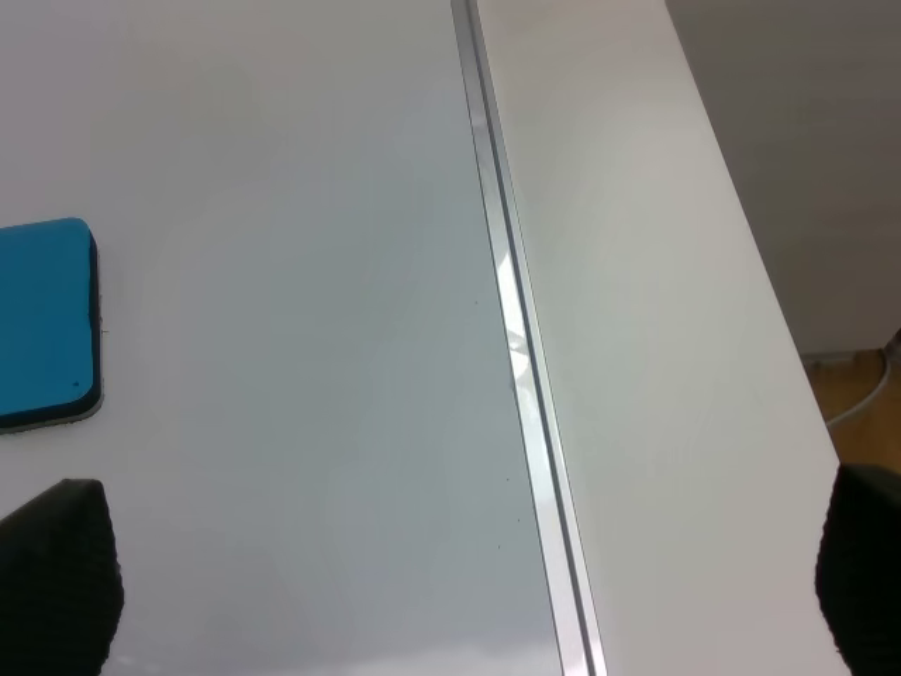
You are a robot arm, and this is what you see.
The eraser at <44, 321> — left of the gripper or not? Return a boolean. true
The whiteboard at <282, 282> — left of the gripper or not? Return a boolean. true
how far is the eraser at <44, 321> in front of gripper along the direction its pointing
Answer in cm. approximately 28.3 cm
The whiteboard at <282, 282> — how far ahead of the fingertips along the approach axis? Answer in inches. approximately 12.6 in
